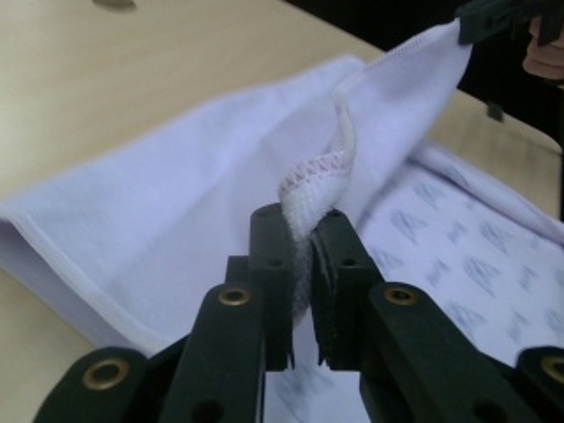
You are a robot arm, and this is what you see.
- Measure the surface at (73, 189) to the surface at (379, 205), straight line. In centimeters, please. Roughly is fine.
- 23 centimeters
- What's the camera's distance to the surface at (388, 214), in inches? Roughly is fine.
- 12 inches
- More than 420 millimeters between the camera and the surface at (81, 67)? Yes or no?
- no
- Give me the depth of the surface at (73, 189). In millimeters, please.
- 226 millimeters
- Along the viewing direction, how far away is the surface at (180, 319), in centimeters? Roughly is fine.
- 20 centimeters
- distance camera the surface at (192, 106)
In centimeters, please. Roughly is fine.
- 33 centimeters
